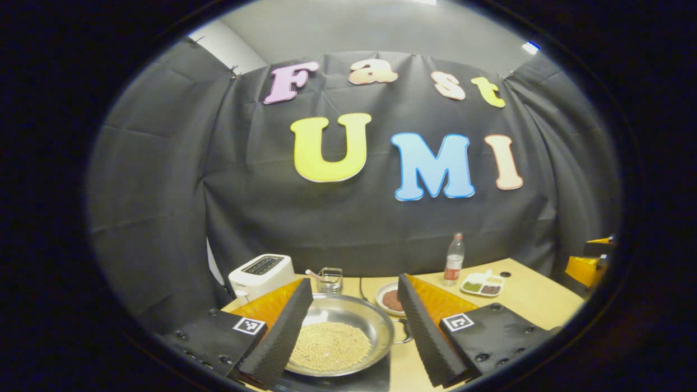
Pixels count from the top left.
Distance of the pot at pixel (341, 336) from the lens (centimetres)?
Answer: 28.0
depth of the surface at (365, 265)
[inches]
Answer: 27.4
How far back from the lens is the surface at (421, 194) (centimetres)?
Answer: 67.7
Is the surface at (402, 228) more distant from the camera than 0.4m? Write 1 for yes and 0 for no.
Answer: 1
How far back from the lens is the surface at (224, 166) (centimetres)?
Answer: 74.4
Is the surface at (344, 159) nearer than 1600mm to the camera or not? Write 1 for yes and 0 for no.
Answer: 1
